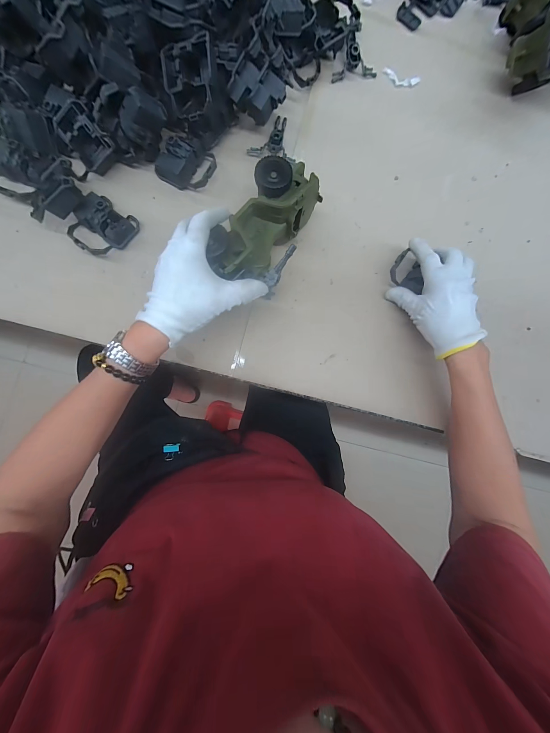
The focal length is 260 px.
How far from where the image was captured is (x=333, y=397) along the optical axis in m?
0.37

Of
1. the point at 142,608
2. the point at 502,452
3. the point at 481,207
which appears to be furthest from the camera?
the point at 481,207

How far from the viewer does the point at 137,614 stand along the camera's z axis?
158 mm

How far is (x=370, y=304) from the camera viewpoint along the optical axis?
38.5 centimetres

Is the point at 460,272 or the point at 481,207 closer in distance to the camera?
the point at 460,272

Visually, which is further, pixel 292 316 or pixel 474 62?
pixel 474 62

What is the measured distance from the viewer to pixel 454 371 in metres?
0.33

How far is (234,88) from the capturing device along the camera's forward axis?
338 mm

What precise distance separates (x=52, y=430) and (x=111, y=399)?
0.06m

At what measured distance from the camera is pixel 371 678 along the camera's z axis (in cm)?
14.3

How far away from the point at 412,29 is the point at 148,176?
495 mm

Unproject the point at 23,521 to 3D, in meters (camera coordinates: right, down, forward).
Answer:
(-0.224, 0.138, 0.233)

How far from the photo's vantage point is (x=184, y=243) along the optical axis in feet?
0.88

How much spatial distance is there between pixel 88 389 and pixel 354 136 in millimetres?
514

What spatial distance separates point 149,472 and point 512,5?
881mm

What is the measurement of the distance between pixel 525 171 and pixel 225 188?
48.1 cm

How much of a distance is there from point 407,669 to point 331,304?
13.82 inches

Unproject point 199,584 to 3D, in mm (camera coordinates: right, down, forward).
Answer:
(-52, 148, 178)

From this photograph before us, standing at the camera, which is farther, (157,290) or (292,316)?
(292,316)

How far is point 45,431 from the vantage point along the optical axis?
24.7 centimetres

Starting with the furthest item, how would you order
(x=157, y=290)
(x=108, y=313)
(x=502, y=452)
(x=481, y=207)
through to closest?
1. (x=481, y=207)
2. (x=108, y=313)
3. (x=502, y=452)
4. (x=157, y=290)

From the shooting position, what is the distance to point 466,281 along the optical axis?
0.33 metres

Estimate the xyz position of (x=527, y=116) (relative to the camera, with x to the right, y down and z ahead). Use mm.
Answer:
(420, -418, 437)
